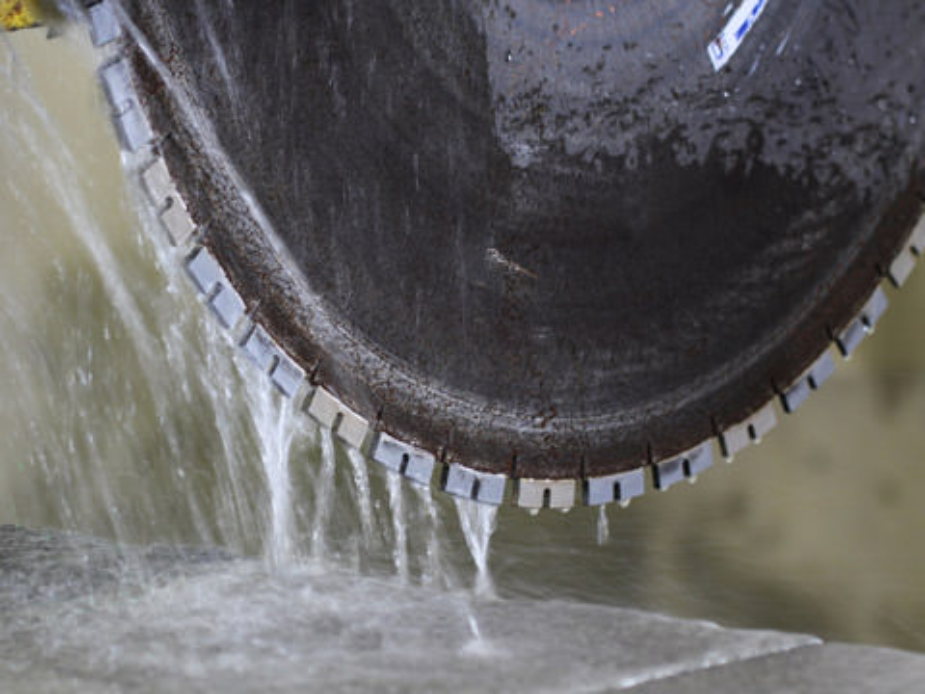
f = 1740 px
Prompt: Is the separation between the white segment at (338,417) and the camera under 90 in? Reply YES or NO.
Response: YES

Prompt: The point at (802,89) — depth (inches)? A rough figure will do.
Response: The point at (802,89) appears at a camera distance of 44 in.

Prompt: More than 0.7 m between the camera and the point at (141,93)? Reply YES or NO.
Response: YES

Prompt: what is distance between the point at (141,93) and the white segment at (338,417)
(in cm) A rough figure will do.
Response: The real-world distance between the point at (141,93) and the white segment at (338,417) is approximately 21 cm.

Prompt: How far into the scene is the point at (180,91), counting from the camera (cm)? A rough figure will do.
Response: Along the camera's viewing axis, the point at (180,91) is 92 cm out.

